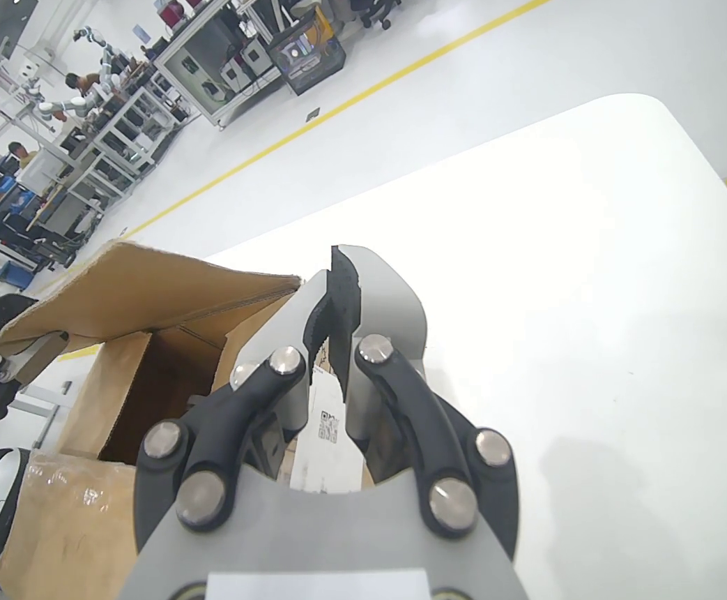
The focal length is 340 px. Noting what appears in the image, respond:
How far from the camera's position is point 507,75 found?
1420 millimetres

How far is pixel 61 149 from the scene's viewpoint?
13.840ft

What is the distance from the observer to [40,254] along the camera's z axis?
417.6 cm

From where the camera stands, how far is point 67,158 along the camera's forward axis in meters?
4.23

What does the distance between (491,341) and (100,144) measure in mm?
5724

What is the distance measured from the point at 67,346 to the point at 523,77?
1.75 metres

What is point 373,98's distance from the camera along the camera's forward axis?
194.4 cm

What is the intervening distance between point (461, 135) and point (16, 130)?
6421 mm

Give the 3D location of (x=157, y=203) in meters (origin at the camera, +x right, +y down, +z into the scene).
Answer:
(-2.220, -1.018, 3.324)

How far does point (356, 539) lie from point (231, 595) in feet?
0.07

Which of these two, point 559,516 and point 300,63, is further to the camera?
point 300,63

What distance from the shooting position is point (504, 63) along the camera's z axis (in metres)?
1.46

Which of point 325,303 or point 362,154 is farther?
point 362,154

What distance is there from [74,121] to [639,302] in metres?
6.33

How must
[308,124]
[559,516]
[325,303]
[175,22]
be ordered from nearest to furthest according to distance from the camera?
[325,303] < [559,516] < [308,124] < [175,22]

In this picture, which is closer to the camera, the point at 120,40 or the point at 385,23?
the point at 385,23

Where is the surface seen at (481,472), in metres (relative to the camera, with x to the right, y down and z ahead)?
(0.023, 0.034, 0.069)

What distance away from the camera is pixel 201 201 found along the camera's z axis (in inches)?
103.79

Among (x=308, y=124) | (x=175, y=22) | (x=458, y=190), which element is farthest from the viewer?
(x=175, y=22)

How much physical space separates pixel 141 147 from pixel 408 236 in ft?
17.34

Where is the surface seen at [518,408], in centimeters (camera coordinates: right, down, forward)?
(11.9, 8.4, 27.1)

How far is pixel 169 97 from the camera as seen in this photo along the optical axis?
446.8 centimetres

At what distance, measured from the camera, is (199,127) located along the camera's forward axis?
3968 mm
